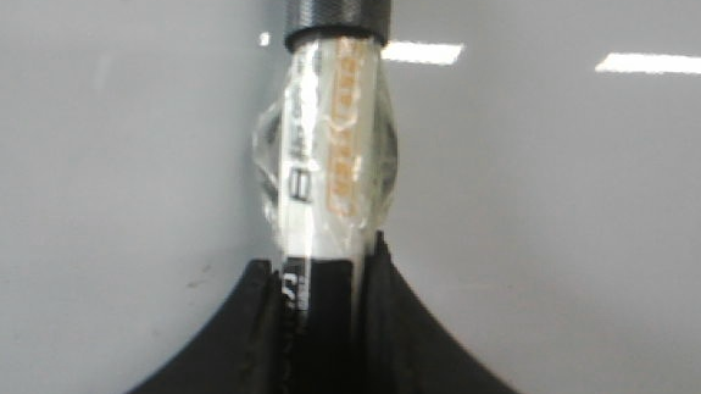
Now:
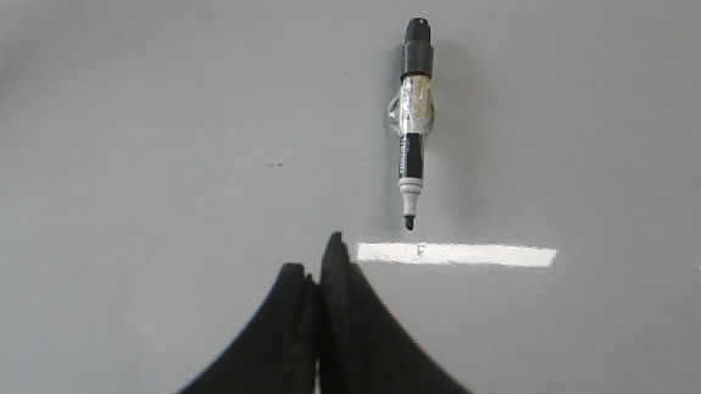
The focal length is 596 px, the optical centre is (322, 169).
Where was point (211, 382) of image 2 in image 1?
on the gripper
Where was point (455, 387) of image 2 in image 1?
on the gripper
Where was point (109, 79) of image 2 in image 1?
out of view
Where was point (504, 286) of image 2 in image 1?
out of view
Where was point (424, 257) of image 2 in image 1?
out of view
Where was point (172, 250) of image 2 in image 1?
out of view
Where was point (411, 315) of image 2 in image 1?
out of view
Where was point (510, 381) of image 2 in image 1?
out of view
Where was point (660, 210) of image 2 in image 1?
out of view
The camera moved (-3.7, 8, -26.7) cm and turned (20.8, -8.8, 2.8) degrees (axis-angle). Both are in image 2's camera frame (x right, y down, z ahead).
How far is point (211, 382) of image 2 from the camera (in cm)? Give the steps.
In image 1: it moves with the camera, so can't triangulate
Depth ~ 7.5 cm
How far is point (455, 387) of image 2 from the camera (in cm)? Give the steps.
In image 1: it moves with the camera, so can't triangulate
Depth ~ 7.8 cm
